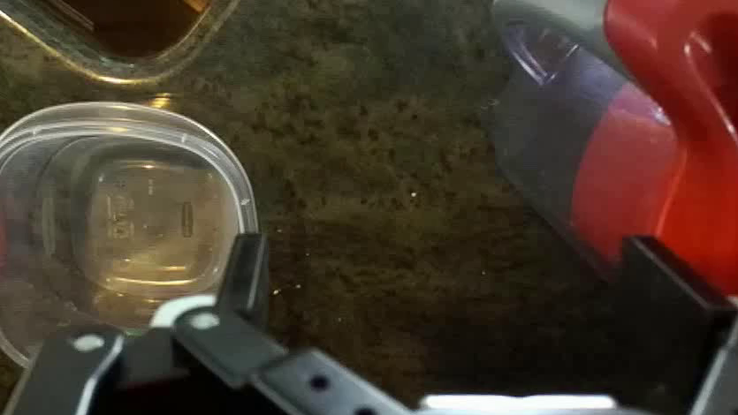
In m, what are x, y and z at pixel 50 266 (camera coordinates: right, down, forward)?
(-0.207, 0.038, 0.408)

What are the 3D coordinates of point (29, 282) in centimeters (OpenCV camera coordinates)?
(-21.0, 4.6, 38.7)

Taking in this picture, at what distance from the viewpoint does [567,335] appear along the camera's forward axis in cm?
48.3

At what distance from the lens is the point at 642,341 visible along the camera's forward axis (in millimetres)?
153

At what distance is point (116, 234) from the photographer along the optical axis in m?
0.43

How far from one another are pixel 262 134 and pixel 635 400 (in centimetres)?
33.0

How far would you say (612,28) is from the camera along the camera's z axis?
7.62 inches

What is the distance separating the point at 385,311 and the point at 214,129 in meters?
0.18

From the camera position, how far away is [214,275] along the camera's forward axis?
0.44 metres

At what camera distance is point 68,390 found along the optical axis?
0.308 ft

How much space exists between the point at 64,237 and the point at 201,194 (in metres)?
0.10

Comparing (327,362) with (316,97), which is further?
(316,97)

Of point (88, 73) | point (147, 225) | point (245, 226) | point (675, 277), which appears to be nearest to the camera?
point (675, 277)

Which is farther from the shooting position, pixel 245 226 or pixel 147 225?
pixel 147 225

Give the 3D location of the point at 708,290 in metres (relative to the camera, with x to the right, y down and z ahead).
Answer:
(0.067, 0.017, 0.136)

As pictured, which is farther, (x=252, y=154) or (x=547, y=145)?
(x=252, y=154)

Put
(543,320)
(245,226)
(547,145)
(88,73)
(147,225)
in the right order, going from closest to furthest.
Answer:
(547,145) → (245,226) → (88,73) → (147,225) → (543,320)

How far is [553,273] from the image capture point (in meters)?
0.47

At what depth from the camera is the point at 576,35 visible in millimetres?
208

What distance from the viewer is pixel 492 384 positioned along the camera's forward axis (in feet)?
1.61

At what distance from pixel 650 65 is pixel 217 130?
294 mm

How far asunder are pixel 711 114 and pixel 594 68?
0.11 meters

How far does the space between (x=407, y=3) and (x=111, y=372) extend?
0.35m
